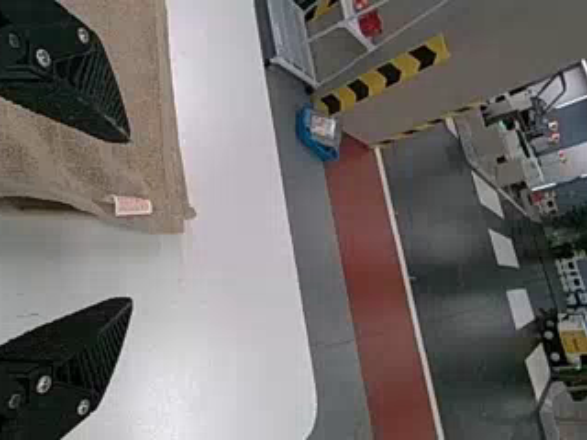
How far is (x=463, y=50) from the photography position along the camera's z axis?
2012 mm

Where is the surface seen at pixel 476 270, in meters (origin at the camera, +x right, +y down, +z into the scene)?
(2.153, 0.596, 4.773)

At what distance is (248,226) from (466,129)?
21.657ft

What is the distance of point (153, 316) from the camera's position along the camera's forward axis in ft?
0.98

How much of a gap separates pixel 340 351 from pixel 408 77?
1.47 m

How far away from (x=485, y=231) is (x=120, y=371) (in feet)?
21.01

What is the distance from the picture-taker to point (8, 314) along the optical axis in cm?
22.7

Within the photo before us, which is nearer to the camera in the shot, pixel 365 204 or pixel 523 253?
pixel 365 204

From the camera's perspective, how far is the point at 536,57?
2.18 m

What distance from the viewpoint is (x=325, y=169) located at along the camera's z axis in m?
2.36

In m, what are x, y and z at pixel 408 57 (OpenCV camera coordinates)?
(0.593, -0.844, 2.079)

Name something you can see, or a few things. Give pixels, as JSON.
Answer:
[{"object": "small label", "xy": [132, 206]}]

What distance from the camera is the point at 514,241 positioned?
26.361 ft

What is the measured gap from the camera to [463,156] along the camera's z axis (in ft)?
20.30

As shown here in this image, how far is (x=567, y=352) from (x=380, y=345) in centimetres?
666.1

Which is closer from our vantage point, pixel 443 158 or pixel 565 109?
pixel 443 158

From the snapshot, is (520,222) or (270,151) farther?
(520,222)

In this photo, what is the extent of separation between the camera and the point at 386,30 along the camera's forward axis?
210.6cm
